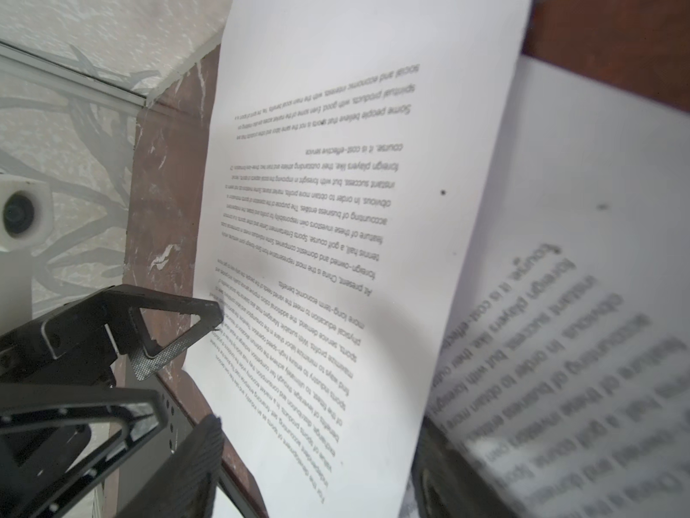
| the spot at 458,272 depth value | 9 cm |
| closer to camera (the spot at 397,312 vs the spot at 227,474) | The spot at 397,312 |
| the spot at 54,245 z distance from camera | 45 cm |
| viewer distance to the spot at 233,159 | 20 cm |
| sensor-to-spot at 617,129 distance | 7 cm |
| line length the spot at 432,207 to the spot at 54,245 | 64 cm |
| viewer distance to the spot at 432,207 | 10 cm |
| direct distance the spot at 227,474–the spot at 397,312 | 17 cm |
